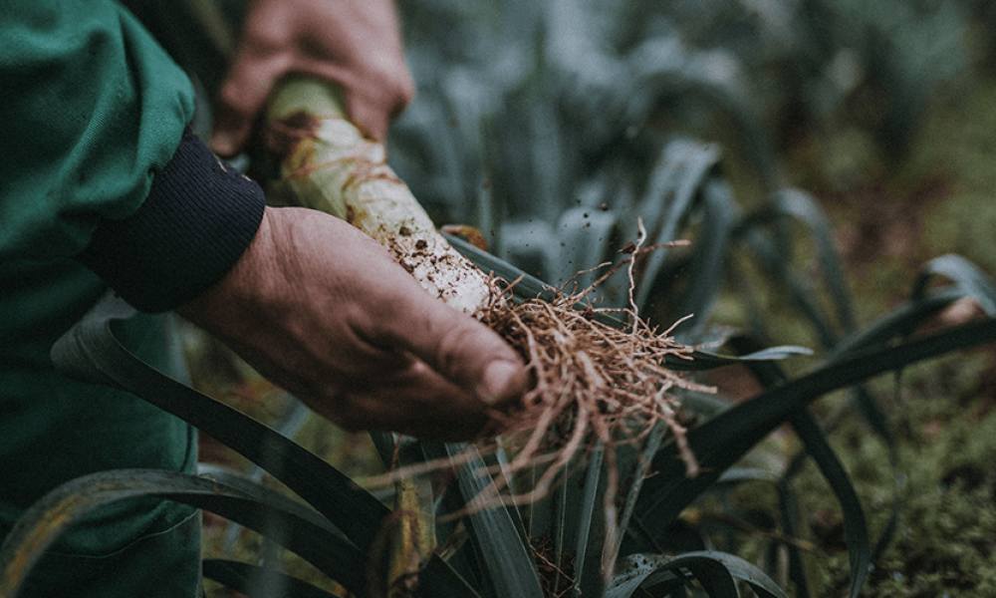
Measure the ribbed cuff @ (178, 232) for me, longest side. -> 8.4 cm
